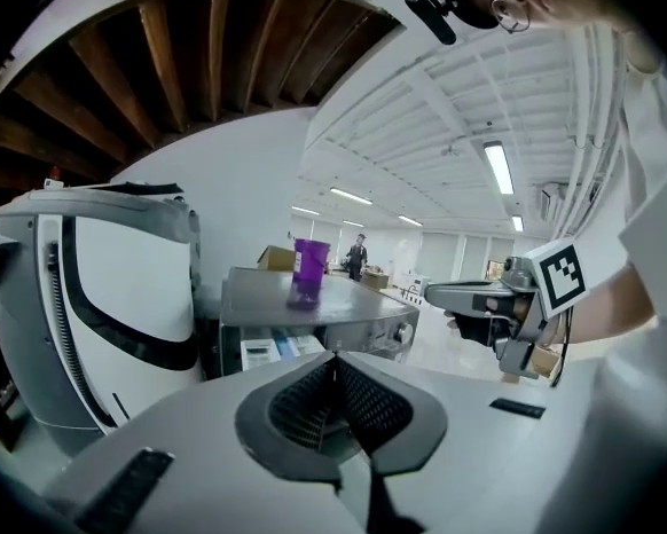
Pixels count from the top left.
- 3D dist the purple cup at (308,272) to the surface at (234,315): 0.44 m
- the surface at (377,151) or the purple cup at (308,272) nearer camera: the purple cup at (308,272)
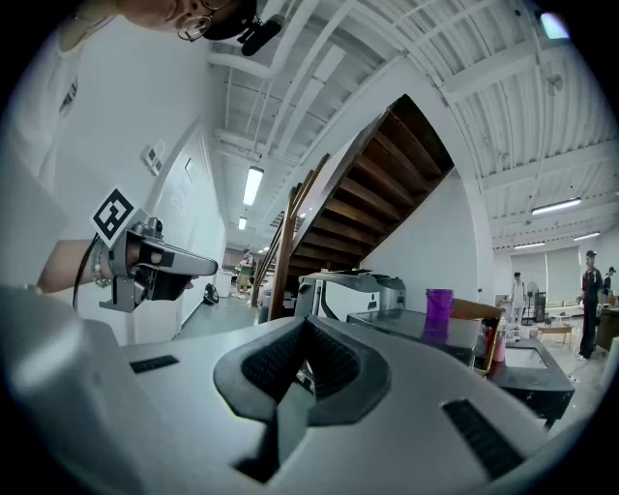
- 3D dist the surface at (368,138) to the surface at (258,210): 3.14 m
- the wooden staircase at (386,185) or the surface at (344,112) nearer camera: the surface at (344,112)
